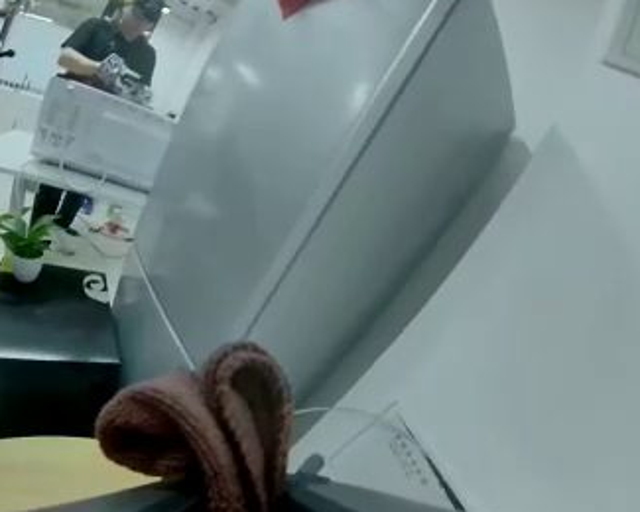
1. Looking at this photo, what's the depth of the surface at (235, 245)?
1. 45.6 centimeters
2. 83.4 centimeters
1.
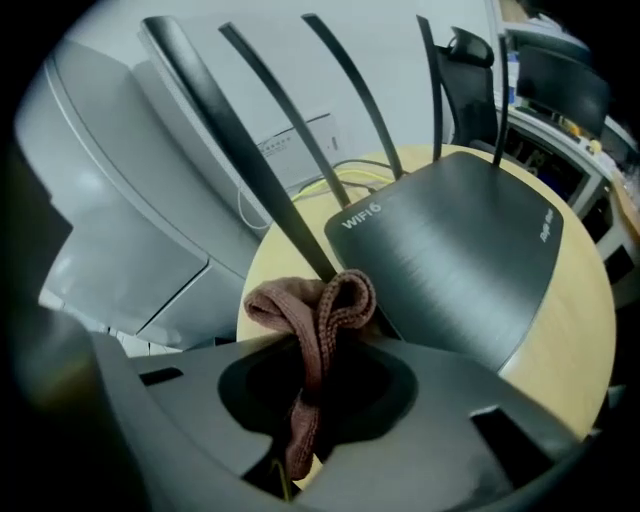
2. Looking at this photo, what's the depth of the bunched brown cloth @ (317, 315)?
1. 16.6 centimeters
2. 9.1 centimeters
2.
